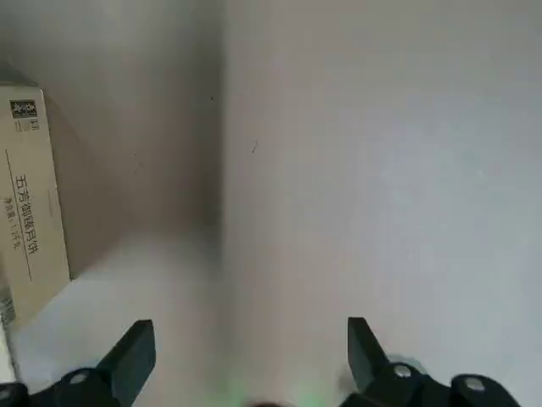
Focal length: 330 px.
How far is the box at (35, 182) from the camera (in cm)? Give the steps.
Real size ≈ 35.4 cm
Opposite edges: (35, 85), (35, 315)
Apparent size = 315 − 85 = 230 px
Distance = focal length × real size / apparent size = 330 × 35.4 / 230 = 50.8 cm
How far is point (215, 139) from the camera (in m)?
0.517
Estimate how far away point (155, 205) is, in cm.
55.4
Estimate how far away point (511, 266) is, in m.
0.581
